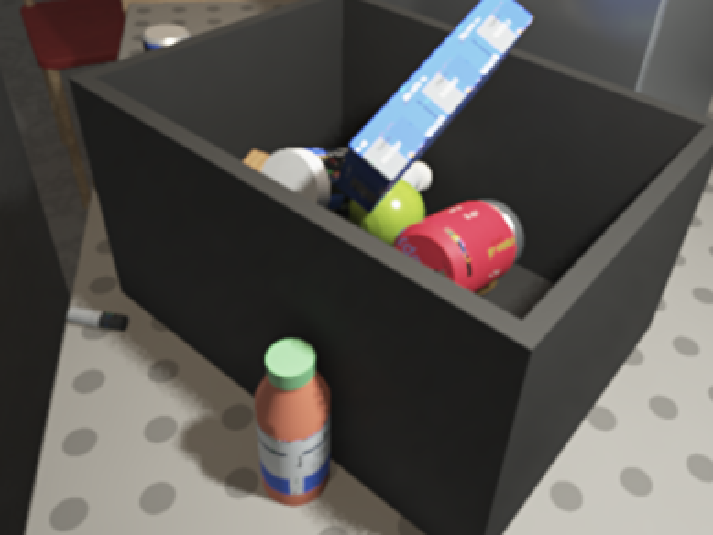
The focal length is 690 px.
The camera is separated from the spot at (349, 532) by 19.6 in.
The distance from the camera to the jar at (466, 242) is 17.5 in.
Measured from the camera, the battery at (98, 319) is 24.7 in away.
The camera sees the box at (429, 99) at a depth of 18.0 in.
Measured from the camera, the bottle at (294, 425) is 17.8 in away.
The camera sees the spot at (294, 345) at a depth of 17.8 in.
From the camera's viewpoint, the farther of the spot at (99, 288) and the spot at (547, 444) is the spot at (99, 288).
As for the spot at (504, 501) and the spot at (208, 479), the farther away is the spot at (208, 479).
